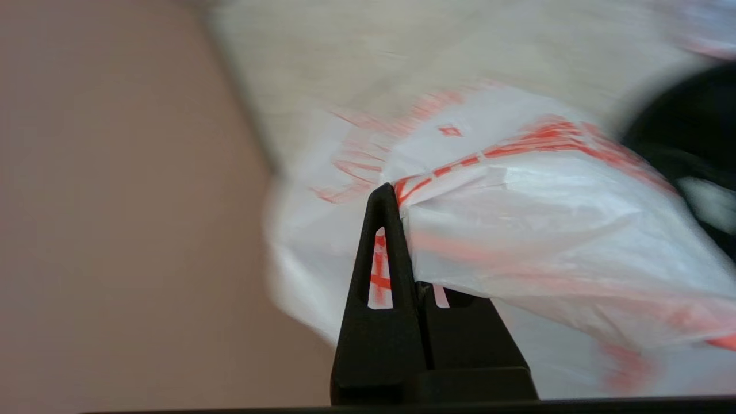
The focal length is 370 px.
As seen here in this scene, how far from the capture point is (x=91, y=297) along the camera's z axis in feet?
1.21

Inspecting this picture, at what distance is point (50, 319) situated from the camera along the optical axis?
32.9cm

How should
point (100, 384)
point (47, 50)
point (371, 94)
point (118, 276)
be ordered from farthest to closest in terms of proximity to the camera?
point (371, 94) → point (47, 50) → point (118, 276) → point (100, 384)

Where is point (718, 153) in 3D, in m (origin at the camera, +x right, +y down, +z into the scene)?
(0.504, -0.085, 0.529)

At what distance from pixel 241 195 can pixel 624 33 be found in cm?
76.1

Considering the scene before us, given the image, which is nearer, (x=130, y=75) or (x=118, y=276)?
(x=118, y=276)

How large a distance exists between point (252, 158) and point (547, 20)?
0.67 meters

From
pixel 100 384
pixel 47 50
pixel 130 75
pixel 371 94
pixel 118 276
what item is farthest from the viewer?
pixel 371 94

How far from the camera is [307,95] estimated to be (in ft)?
2.90

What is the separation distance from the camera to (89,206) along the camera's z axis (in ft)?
1.40

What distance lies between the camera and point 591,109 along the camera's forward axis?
665mm

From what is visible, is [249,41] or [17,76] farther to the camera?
[249,41]

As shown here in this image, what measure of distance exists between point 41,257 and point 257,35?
0.79 meters

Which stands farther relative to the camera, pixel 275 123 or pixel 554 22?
pixel 275 123

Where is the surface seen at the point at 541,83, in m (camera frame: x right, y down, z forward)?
(0.331, -0.247, 0.706)

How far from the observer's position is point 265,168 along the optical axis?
0.88 m

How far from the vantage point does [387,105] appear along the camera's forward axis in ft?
2.67

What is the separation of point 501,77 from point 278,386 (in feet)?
2.23

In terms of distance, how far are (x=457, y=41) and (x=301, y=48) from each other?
1.233 feet

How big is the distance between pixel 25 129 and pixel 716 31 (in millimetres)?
996

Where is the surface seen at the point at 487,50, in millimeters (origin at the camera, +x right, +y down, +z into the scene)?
(239, -324, 741)

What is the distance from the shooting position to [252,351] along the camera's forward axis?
0.52 meters

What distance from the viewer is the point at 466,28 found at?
0.76 metres
